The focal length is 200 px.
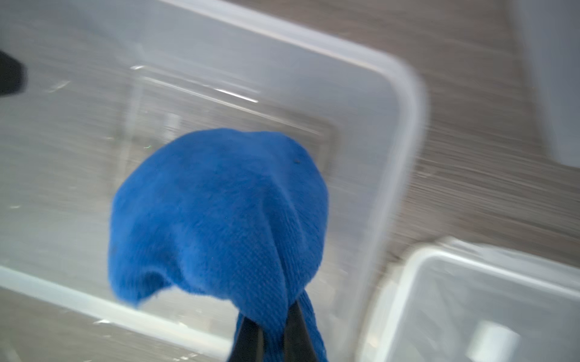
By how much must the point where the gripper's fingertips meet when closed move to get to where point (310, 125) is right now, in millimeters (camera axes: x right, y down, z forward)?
(25, -98, 85)

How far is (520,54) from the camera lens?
16.8cm

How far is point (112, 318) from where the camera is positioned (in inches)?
7.98

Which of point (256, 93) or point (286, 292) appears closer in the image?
point (286, 292)

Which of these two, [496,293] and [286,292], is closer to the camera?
[286,292]

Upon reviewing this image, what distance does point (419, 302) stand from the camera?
0.184 meters

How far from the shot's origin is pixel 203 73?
18.1 cm

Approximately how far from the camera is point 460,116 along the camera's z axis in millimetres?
174

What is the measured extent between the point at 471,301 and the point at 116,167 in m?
0.344

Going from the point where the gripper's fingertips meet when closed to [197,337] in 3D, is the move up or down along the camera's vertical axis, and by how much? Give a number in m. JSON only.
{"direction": "down", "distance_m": 0.092}

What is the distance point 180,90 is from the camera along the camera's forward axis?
0.184 m

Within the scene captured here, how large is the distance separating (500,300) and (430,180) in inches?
4.60

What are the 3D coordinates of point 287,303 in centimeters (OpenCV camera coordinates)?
(0.2, 4.1, 7.4)

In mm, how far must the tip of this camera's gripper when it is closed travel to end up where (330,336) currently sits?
139

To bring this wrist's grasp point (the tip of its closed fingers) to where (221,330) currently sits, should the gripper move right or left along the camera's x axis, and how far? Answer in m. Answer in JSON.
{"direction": "left", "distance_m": 0.058}

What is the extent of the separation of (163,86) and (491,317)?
1.160ft

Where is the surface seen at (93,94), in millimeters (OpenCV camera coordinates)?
(-173, -76, 187)

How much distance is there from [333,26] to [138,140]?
7.82 inches

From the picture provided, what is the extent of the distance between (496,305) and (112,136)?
14.85 inches

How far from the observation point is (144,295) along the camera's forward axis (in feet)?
0.286

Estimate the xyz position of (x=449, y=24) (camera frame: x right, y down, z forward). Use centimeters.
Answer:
(14.0, -12.3, 16.9)

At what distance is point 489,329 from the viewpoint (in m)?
0.183

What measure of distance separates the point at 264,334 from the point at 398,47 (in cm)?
21.4

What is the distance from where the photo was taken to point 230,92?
181 millimetres

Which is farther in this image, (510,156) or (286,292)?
(510,156)
